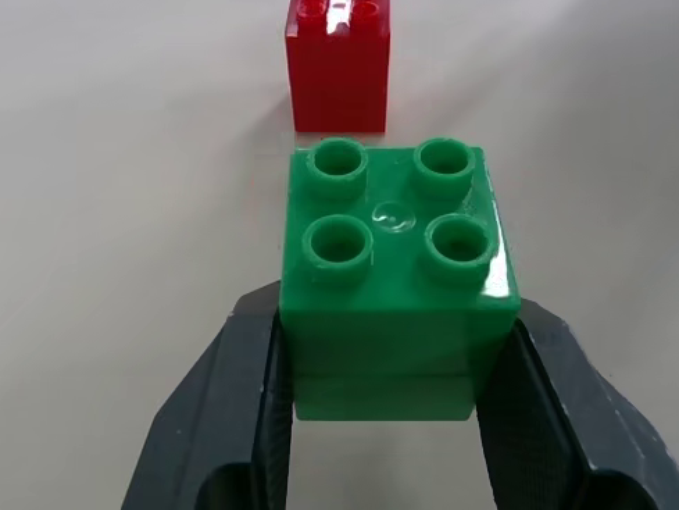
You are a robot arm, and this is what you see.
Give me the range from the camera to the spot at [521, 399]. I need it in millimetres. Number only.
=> 70
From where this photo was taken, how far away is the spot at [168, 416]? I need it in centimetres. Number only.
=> 6.2
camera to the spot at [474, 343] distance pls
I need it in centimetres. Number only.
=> 7.6
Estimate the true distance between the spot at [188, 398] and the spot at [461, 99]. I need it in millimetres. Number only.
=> 165
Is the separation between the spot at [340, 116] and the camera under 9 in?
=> yes
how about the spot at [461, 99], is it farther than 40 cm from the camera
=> no
